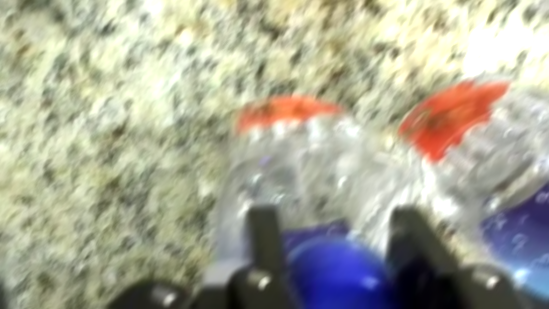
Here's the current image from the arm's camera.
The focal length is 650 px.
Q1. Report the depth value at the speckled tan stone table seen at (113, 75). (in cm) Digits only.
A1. 32.5

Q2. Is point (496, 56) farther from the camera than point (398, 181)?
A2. yes

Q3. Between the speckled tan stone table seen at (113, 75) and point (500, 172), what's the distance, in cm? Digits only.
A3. 19.3

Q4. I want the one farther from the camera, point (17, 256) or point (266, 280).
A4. point (17, 256)

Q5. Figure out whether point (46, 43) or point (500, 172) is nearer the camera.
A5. point (500, 172)

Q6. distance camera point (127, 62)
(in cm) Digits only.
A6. 32.4

